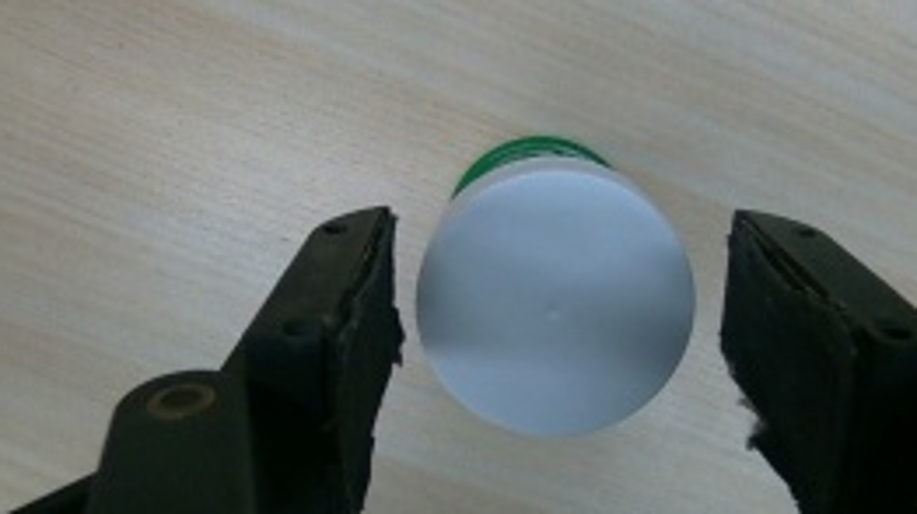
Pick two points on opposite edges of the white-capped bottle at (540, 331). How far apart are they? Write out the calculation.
True size ≈ 3.4 cm
Opposite edges: (498, 425), (615, 168)
Size in the image = √((615 - 498)² + (425 - 168)²) = 282 px
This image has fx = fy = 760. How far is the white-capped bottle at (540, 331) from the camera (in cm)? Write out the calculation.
Distance = focal length × true size / size in the image = 760 × 3.4 / 282 = 9.2 cm
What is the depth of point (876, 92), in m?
0.15
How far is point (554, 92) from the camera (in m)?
0.16
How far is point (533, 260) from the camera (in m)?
0.09
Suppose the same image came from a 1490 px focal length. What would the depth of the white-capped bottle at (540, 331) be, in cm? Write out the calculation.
Distance = focal length × true size / size in the image = 1490 × 3.4 / 282 = 18.0 cm
